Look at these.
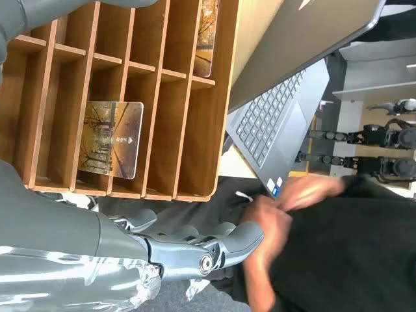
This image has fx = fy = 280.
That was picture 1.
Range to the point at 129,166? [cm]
19.7
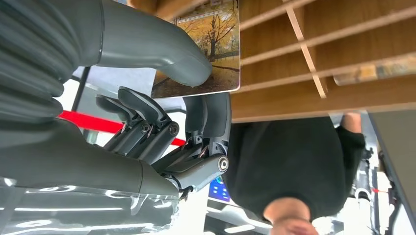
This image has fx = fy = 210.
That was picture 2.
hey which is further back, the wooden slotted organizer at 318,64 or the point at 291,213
point at 291,213
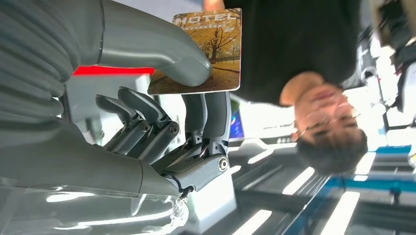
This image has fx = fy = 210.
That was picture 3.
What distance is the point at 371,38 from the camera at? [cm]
178.1
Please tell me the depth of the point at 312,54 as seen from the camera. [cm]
65.2
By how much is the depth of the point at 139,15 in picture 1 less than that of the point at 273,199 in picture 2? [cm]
43.3
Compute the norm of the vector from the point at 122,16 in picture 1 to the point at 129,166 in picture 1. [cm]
11.6
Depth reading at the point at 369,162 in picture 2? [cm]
183.9
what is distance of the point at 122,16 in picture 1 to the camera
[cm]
21.1
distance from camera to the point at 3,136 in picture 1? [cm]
20.5
